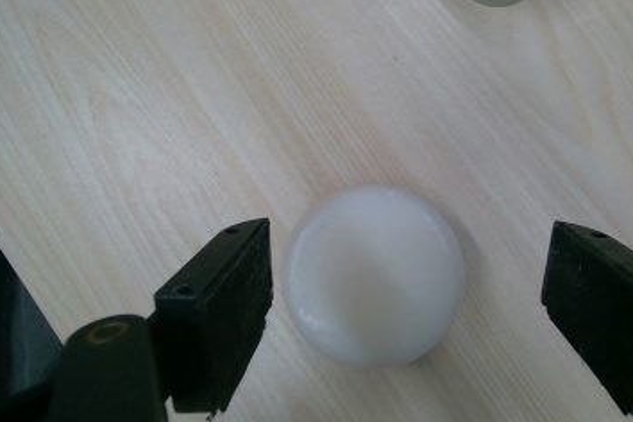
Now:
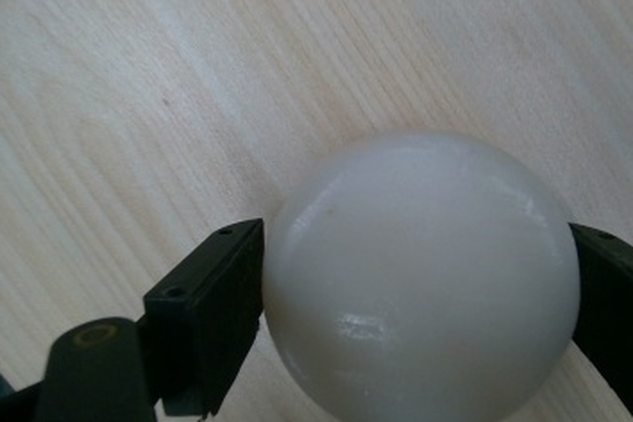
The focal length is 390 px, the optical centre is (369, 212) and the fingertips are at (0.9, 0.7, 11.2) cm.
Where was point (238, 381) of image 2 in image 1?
[252, 380]
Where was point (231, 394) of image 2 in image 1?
[251, 392]
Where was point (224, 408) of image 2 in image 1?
[247, 406]
